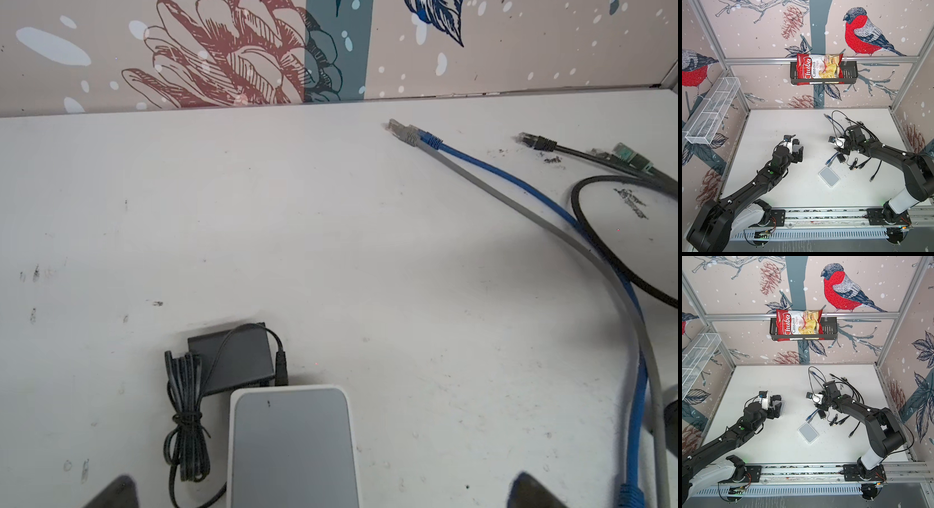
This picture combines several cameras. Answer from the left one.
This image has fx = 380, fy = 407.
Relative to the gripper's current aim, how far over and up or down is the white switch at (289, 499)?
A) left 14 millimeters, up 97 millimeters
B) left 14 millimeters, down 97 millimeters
B
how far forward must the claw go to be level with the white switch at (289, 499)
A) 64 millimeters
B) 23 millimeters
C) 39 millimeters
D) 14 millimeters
A
